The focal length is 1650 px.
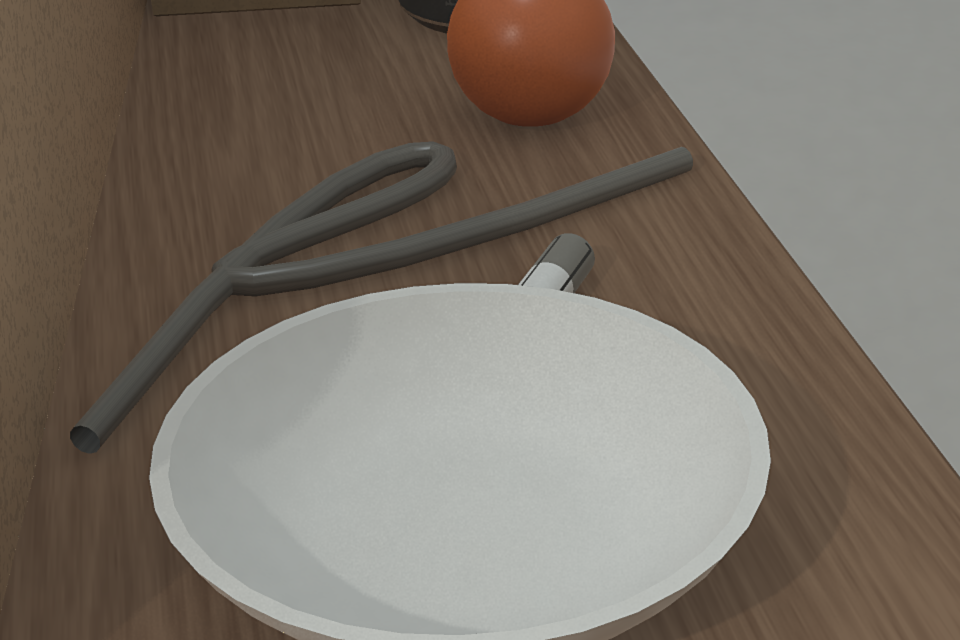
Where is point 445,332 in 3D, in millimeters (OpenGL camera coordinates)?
(-7, -2, -312)

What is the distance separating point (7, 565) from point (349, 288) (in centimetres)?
10.7

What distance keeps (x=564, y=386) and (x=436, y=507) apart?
0.120 feet

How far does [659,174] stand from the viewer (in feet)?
1.30

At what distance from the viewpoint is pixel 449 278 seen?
14.27 inches

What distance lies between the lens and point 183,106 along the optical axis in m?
0.45

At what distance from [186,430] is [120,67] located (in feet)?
0.65

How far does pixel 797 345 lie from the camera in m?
0.34

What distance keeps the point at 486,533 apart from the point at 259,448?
0.04 m

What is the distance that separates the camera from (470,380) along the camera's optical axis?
310mm

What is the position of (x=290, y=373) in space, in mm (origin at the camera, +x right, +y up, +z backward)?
(-35, -10, -301)

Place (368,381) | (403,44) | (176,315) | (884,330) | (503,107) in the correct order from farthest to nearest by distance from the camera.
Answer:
1. (884,330)
2. (403,44)
3. (503,107)
4. (176,315)
5. (368,381)

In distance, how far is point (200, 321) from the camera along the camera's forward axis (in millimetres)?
343

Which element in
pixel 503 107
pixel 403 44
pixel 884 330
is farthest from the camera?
pixel 884 330

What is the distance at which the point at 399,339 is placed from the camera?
31.1 cm

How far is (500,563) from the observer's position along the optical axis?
273 millimetres

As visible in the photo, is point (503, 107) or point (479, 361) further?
point (503, 107)

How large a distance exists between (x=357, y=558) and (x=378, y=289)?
0.314 ft

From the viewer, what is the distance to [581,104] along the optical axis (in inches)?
16.39

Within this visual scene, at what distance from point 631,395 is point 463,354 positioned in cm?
3.4

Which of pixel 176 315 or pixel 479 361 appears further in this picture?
pixel 176 315

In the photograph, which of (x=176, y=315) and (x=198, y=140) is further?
(x=198, y=140)

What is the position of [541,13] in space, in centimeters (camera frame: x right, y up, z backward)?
(1.5, 7.4, -40.0)
